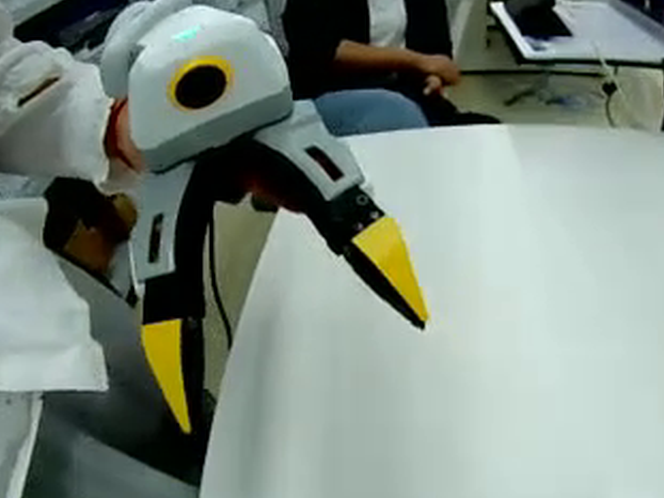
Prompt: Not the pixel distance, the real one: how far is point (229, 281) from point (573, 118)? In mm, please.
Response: Roughly 1723 mm

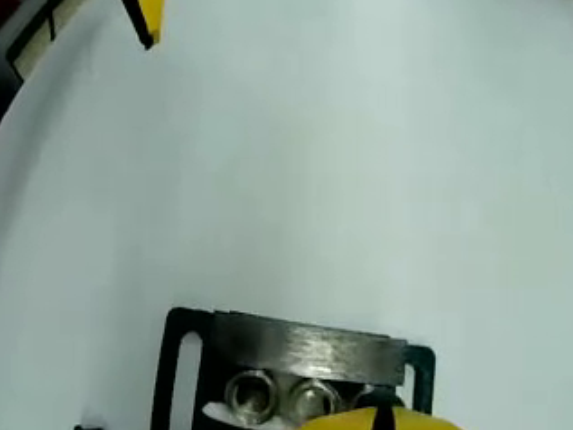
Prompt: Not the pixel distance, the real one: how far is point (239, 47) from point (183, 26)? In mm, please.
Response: Roughly 54 mm

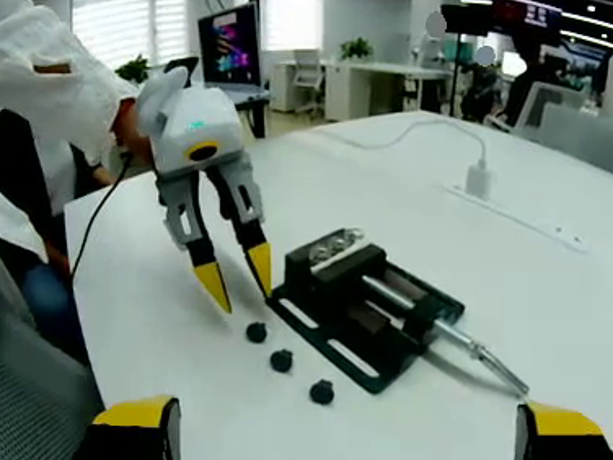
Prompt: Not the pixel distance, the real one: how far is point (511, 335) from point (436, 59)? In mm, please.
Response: Roughly 4381 mm

